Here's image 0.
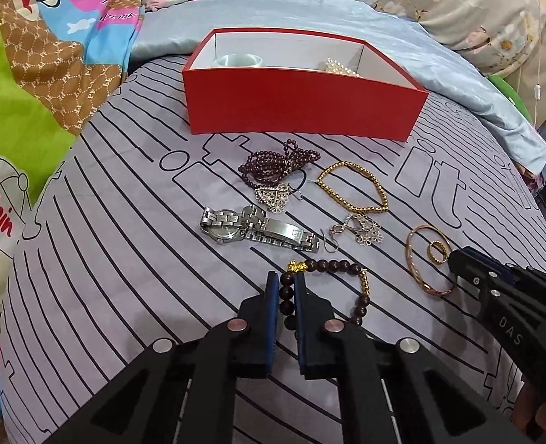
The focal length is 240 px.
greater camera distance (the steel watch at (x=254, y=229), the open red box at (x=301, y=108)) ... The open red box.
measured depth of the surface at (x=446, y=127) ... 0.271 m.
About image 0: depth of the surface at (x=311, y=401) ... 0.106 m.
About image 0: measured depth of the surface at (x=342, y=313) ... 0.136 m.
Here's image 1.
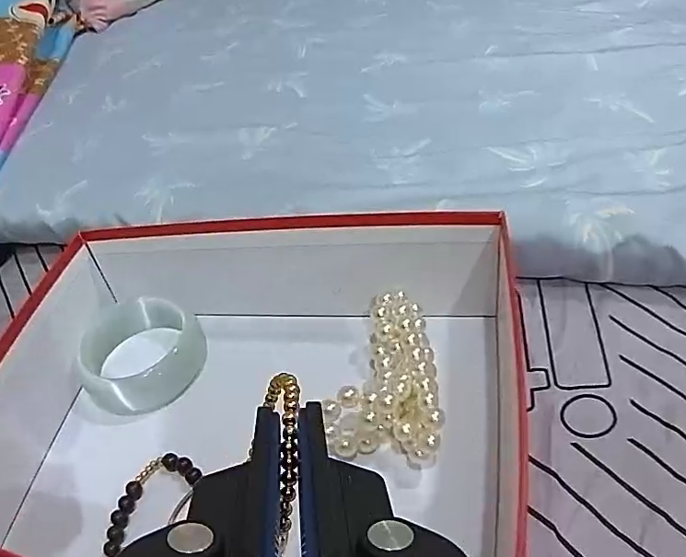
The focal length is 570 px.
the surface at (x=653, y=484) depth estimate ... 0.204 m.
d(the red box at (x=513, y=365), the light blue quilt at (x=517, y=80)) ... 0.294 m.
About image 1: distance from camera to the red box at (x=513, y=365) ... 0.197 m.
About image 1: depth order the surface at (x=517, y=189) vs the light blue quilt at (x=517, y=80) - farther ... The light blue quilt at (x=517, y=80).
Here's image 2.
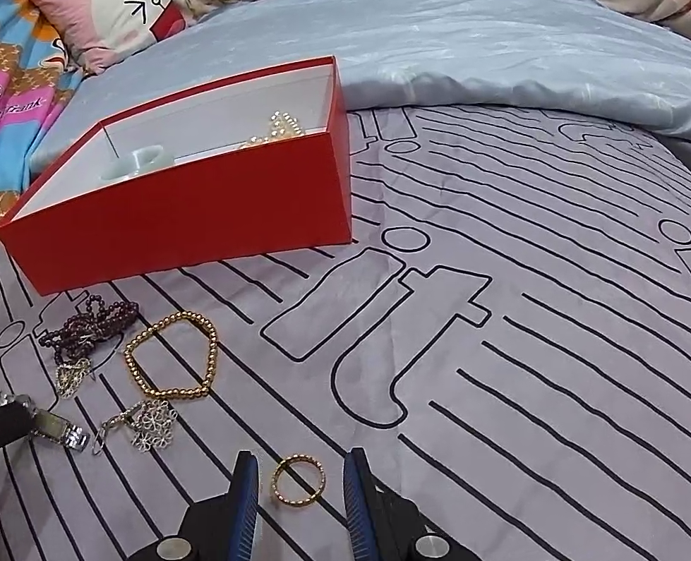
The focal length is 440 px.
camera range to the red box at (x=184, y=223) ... 0.228 m.
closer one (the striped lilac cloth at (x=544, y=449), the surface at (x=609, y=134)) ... The striped lilac cloth at (x=544, y=449).
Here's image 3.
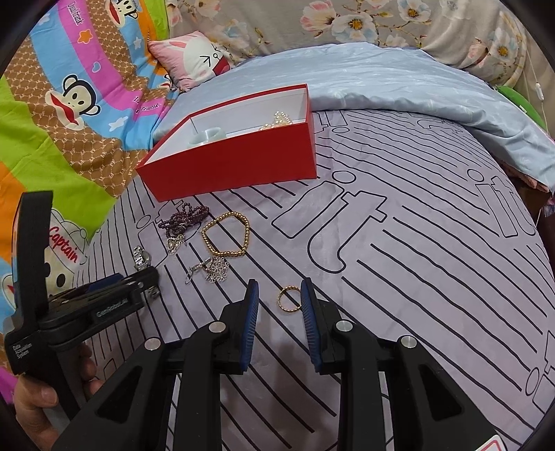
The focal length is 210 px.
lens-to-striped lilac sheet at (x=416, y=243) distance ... 0.151 m.
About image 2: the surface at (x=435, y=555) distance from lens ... 0.069 m.
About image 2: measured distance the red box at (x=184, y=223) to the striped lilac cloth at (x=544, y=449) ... 0.206 m.
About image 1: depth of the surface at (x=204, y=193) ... 0.353 m.
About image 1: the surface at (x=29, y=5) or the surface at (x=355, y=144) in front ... The surface at (x=355, y=144).
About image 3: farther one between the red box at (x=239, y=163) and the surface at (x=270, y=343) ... The red box at (x=239, y=163).
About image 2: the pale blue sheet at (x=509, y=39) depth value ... 0.463 m.
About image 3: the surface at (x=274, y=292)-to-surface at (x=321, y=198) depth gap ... 0.044 m.
